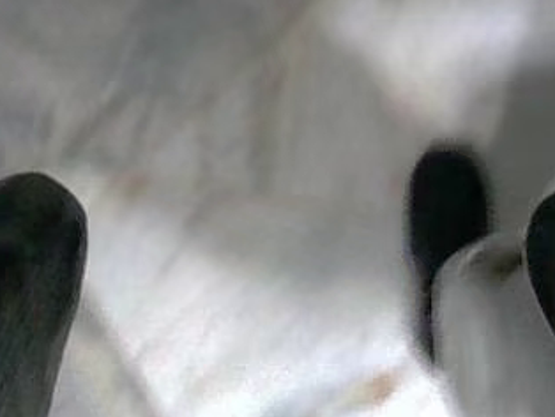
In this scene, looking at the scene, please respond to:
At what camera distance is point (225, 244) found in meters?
0.649

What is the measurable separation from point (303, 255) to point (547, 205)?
1.747 feet

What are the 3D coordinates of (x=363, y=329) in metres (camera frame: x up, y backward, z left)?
(-0.105, -0.634, -0.074)

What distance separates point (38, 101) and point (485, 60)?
0.408m

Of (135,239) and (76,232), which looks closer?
(76,232)

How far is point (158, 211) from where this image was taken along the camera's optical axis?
65.7 centimetres

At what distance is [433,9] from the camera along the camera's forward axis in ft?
1.989

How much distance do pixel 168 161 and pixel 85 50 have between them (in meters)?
0.131

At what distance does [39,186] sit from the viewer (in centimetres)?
9.8

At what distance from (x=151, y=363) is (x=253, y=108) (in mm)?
250

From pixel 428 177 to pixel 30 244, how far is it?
0.558 metres

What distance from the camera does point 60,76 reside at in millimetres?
665

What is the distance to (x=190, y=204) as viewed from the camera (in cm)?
65.2

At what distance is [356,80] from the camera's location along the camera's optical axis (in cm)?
62.2

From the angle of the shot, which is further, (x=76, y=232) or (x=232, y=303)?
(x=232, y=303)

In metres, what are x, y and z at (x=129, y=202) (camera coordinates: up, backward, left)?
(0.006, -0.660, 0.136)

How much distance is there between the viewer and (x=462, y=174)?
613 millimetres

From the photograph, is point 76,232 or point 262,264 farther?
point 262,264

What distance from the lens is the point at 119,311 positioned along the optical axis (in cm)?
66.8

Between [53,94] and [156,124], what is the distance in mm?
105

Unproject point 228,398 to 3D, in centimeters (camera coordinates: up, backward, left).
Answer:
(-17.1, -65.9, 4.4)
